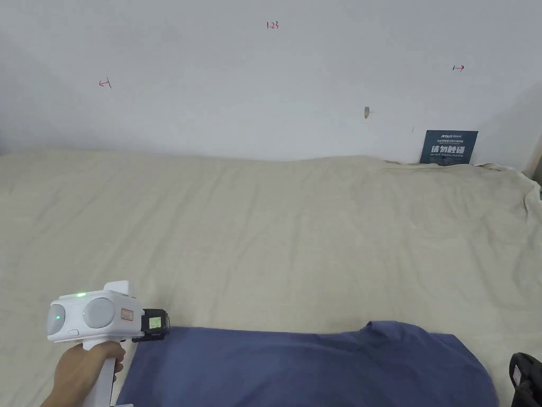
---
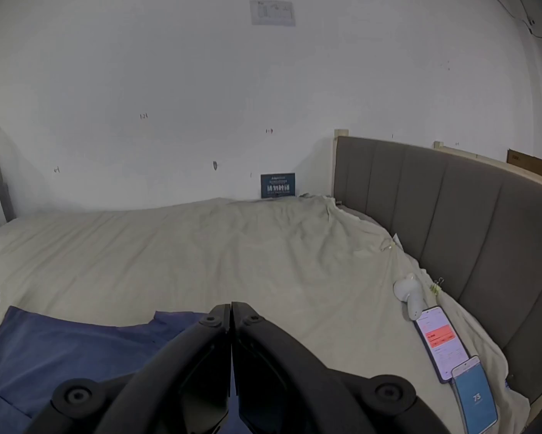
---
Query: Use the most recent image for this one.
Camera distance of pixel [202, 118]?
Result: 92.4 cm.
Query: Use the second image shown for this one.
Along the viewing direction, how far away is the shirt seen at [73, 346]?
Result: 24.0 cm.
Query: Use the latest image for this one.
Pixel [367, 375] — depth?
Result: 26.9 cm.
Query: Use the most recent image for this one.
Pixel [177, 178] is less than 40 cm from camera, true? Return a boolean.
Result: False
